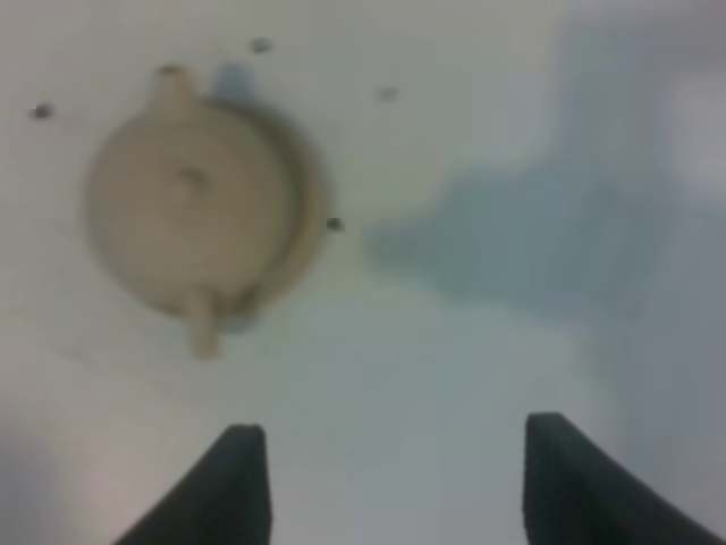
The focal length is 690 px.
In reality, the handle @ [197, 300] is 0.011 meters wide.
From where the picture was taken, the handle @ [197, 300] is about 0.290 meters away.
